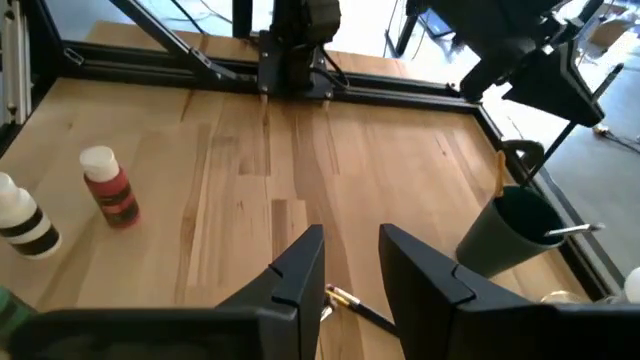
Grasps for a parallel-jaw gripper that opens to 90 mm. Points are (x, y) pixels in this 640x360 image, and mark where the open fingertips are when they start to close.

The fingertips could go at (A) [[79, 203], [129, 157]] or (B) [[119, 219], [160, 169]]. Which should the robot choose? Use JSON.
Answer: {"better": "A", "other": "misses"}

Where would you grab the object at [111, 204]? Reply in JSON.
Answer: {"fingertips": [[73, 191], [136, 170]]}

